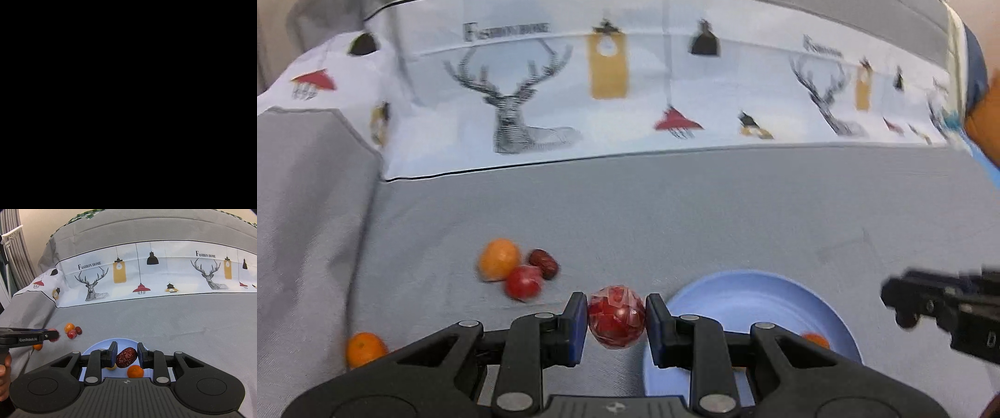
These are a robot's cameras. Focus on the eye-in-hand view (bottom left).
Q: Between the blue plate @ (103, 344) and the wrinkled date @ (126, 357), which is at greater depth? Tell me briefly.
A: The farther one is the blue plate.
Q: How far is it from point (138, 374) over to the wrinkled date @ (126, 357) in cm? Tell me briefly.
A: roughly 13.5 cm
Q: Based on this photo, what's the distance between the blue plate @ (103, 344) and point (216, 305) in cm? Tell me briefly.
A: Best guess: 45.1 cm.
Q: what depth is point (138, 374) at
Give it in cm. Tell me briefly.
A: It's roughly 23.7 cm from the lens.
